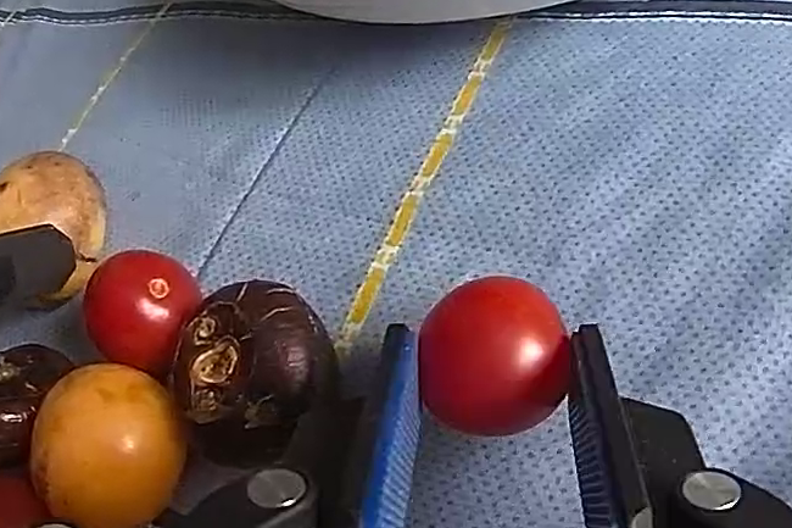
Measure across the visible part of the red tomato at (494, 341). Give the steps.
True size ~ 2.7 cm
Edge pixels: (494, 276), (494, 434)
Apparent size = 434 - 276 = 158 px
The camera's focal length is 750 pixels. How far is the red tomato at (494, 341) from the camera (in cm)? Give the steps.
Distance = focal length * true size / apparent size = 750 * 2.7 / 158 = 12.8 cm
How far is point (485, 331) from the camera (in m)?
0.118
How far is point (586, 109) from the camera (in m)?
0.186
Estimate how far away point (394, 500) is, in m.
0.088
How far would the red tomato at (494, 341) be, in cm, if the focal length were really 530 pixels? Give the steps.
Distance = focal length * true size / apparent size = 530 * 2.7 / 158 = 9.1 cm
